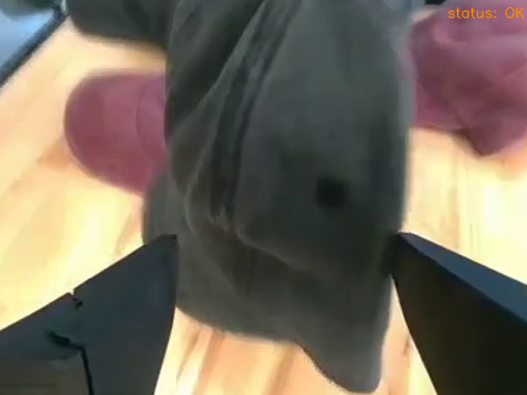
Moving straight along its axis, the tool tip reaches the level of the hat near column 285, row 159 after 0.015 m.
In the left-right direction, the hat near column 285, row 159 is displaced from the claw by 0.002 m left.
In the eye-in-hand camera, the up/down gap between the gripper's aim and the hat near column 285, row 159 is 0.018 m up.
